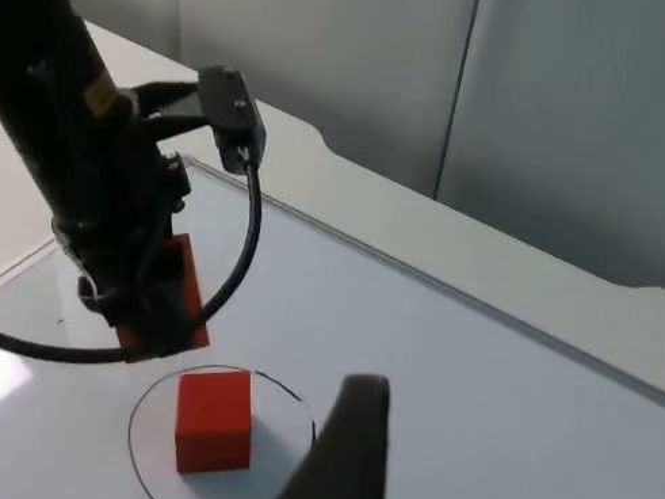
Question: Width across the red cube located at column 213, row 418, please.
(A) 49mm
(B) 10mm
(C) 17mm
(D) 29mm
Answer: A

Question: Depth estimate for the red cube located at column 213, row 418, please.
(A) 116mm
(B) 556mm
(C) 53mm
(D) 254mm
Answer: B

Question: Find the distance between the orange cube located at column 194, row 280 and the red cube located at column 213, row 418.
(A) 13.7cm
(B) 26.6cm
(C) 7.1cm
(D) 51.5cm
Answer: A

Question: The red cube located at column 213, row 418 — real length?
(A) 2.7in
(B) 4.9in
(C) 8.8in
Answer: A

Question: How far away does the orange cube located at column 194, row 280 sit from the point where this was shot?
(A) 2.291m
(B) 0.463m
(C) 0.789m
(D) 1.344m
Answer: B

